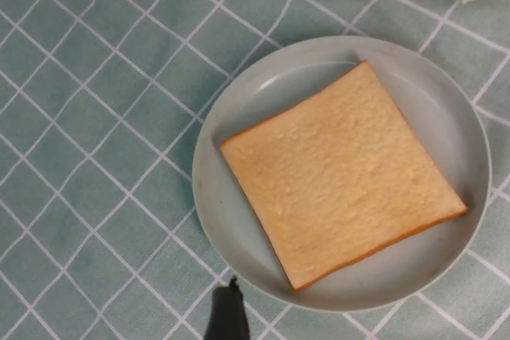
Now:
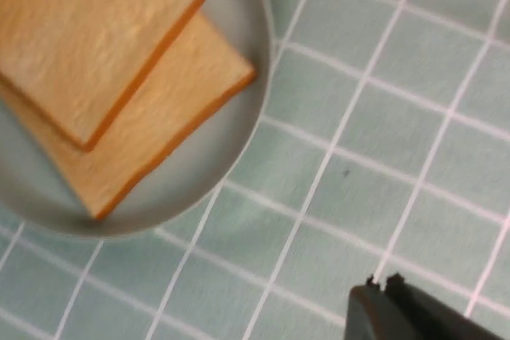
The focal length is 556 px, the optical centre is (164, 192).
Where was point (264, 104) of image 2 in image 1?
[471, 240]
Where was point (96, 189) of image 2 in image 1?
[300, 266]
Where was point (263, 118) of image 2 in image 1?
[466, 251]
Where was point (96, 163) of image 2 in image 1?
[306, 243]
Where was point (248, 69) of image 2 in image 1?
[462, 206]
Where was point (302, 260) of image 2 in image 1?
out of view
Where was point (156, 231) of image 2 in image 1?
[342, 314]
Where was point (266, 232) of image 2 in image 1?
out of view
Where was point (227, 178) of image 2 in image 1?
[418, 292]
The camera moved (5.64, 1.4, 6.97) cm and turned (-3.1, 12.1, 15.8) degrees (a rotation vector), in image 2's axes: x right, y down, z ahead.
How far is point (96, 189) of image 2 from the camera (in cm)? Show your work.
Match in image 1: (300, 266)
Lens distortion: small
Corrected for the turn = (300, 266) rotated by (3.1, -12.1, -15.8) degrees = (191, 211)
Parallax in x = 191 - 96 = 95 px
Pixels from centre = 191 - 164 = 27 px
Depth = (focal length * move right - pixels from centre * move ahead) / parallax = (556 * 5.64 - 27 * 6.97) / 95 = (3135.84 - 188.19) / 95 = 2947.65 / 95 = 31.0 cm
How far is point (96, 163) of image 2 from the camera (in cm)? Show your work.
Match in image 1: (306, 243)
Lens distortion: small
Corrected for the turn = (306, 243) rotated by (3.1, -12.1, -15.8) degrees = (191, 189)
Parallax in x = 191 - 96 = 95 px
Pixels from centre = 191 - 164 = 27 px
Depth = (focal length * move right - pixels from centre * move ahead) / parallax = (556 * 5.64 - 27 * 6.97) / 95 = (3135.84 - 188.19) / 95 = 2947.65 / 95 = 31.0 cm
